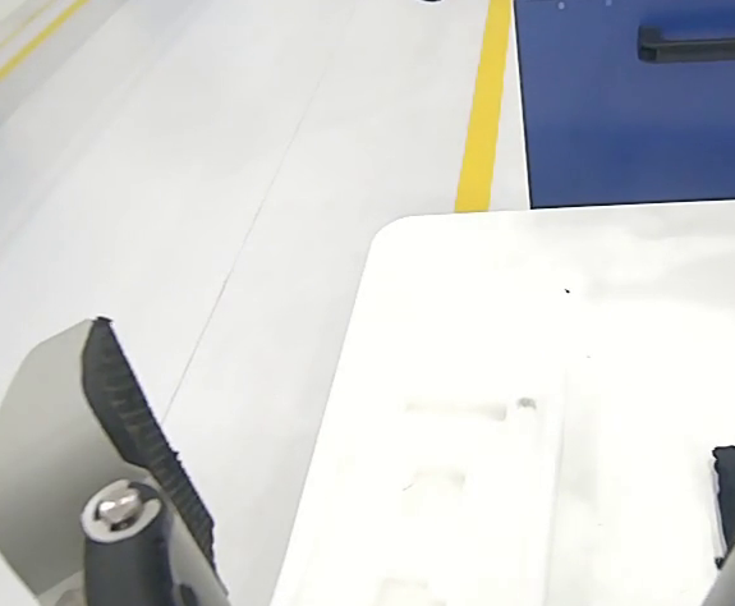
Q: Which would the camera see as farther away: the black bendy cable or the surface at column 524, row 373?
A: I can't answer that: there isn't a black bendy cable in the photo.
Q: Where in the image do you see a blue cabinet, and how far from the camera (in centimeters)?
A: column 704, row 79, 65 cm
